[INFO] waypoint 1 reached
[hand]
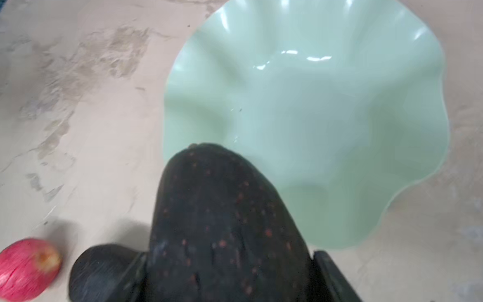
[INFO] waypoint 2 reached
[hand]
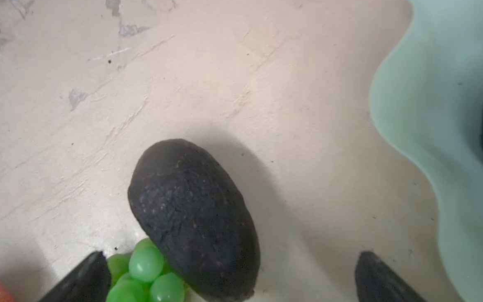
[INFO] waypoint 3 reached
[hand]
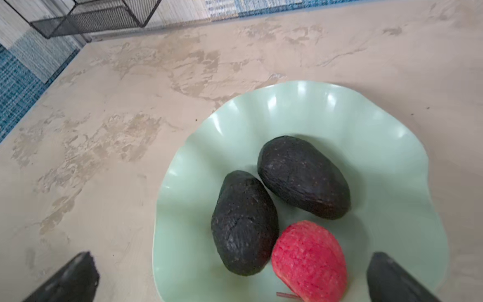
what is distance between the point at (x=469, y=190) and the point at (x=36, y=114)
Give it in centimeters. ~74.6 centimeters.
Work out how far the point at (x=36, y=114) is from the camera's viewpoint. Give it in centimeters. ~60.1 centimeters.
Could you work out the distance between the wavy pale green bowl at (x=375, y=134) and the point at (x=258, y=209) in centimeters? ~11.2 centimeters.
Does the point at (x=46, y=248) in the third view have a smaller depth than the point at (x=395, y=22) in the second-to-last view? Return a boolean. False
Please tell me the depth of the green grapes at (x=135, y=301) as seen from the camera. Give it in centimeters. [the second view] ~14.6 centimeters.
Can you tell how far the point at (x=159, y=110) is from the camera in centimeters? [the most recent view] ~44.9 centimeters.
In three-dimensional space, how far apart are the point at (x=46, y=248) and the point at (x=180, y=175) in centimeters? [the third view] ~23.7 centimeters.
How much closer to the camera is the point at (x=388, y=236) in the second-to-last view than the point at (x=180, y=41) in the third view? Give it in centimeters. 37.0 centimeters.
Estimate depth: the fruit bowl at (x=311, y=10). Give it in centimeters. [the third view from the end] ~26.2 centimeters.
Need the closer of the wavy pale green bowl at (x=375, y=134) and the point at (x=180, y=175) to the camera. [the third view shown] The wavy pale green bowl at (x=375, y=134).
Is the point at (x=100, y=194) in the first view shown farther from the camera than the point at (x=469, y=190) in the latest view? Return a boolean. True
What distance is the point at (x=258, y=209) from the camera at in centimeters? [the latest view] ~24.2 centimeters.
